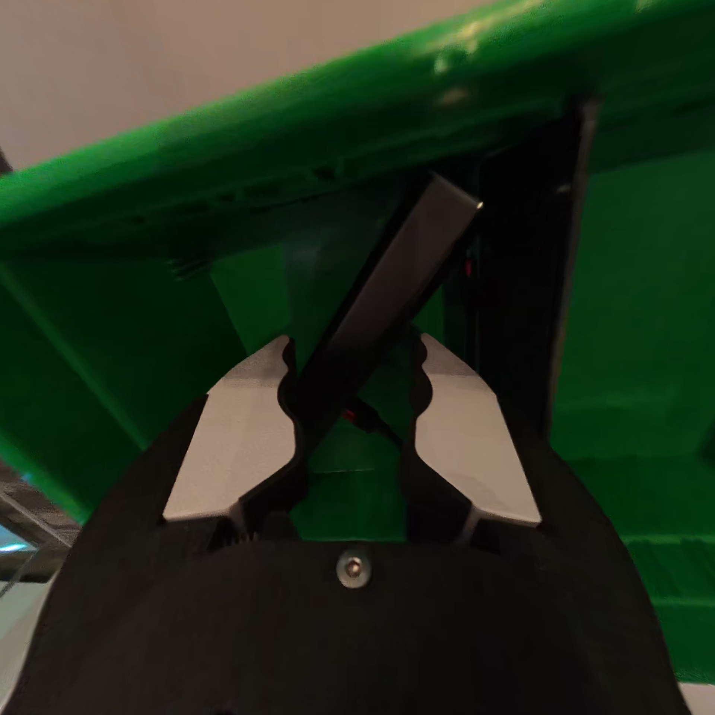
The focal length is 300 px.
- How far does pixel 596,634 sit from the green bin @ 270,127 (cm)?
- 8.7 cm
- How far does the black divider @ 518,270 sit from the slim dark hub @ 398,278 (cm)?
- 3.5 cm
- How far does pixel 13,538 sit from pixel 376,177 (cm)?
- 352.8 cm
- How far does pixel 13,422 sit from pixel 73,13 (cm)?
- 14.4 cm
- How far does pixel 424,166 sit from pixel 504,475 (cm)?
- 9.0 cm
